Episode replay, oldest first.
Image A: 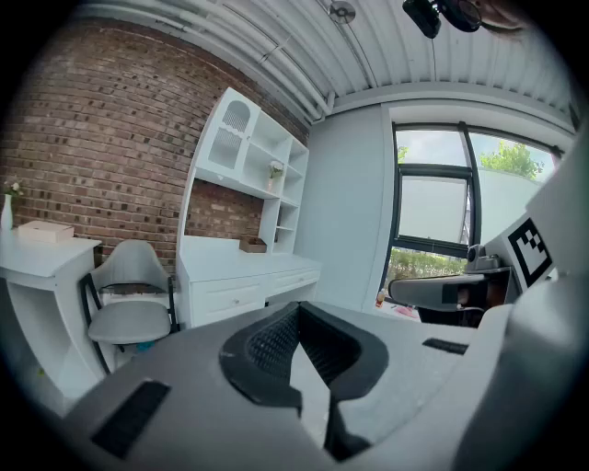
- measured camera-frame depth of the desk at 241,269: 70.2 cm
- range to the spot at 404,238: 127.5 cm
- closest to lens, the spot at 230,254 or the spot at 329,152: The spot at 230,254
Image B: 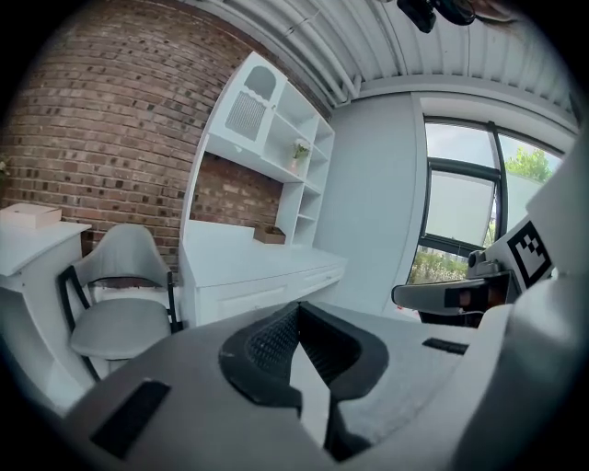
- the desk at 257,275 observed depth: 44.8 cm
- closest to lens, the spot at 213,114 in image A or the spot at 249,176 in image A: The spot at 213,114 in image A
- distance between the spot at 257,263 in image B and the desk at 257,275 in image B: 11.1 cm
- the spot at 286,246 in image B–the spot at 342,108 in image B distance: 195.5 cm
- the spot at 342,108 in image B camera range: 143.2 cm
